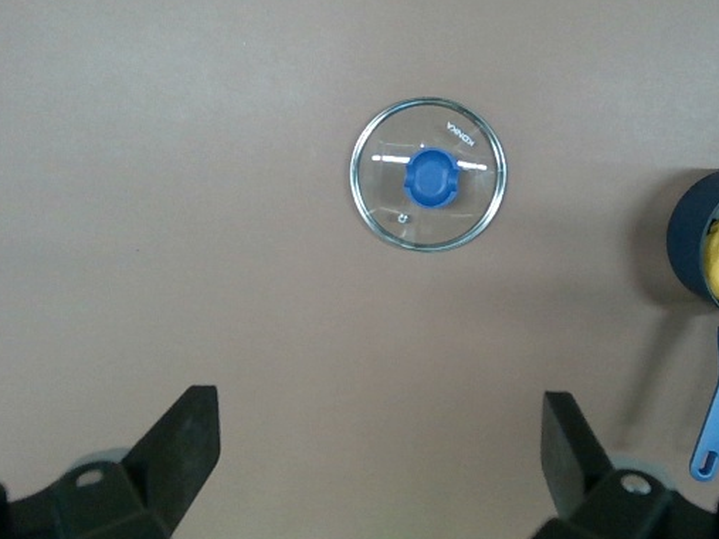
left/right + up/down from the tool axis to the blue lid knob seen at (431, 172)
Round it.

Right 3 cm; up 7 cm

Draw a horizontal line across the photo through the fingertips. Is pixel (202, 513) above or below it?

Below

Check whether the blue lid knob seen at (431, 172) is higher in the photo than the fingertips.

Yes

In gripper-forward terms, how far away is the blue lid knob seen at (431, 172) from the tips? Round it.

41 cm

